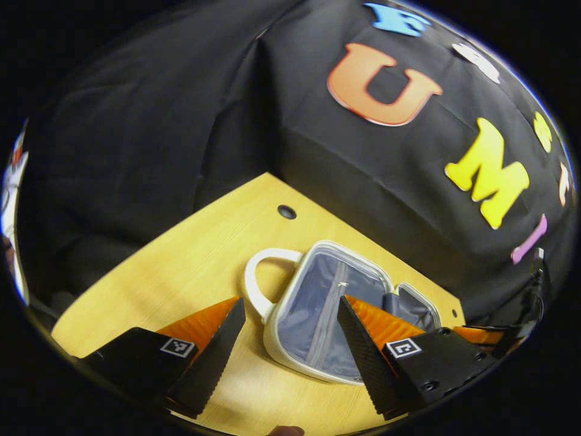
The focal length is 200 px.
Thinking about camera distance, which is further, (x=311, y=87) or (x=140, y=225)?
(x=140, y=225)

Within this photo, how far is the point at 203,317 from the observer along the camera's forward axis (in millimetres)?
101

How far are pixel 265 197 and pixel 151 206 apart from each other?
434 mm

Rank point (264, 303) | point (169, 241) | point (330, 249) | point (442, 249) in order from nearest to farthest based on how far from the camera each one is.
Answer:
point (264, 303) < point (169, 241) < point (330, 249) < point (442, 249)

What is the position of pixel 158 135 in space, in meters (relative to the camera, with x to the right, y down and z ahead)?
(-0.393, -0.274, 0.429)

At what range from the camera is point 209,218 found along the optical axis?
0.353 m

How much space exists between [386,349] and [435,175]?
0.565 meters

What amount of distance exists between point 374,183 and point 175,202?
2.229 feet

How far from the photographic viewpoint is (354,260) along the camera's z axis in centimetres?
35.0

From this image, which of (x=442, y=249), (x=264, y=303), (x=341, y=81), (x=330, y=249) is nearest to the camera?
(x=264, y=303)

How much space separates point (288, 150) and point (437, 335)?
0.600 meters

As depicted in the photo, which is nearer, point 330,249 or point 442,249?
point 330,249

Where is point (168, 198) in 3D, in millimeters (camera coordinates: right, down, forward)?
(-440, -79, 605)

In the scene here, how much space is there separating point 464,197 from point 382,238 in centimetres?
32.6

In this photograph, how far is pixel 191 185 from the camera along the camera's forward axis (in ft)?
2.097

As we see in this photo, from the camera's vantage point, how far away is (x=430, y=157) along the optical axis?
42.0 cm

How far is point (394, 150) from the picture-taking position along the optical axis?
0.457m

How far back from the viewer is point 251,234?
0.376 metres

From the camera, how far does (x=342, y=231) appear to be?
0.561 meters

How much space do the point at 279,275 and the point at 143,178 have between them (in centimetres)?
54.8

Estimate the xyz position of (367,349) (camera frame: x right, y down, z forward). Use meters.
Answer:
(0.038, 0.077, 0.074)

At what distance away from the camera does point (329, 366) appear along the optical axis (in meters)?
0.166

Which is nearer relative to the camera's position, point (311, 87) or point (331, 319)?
point (331, 319)
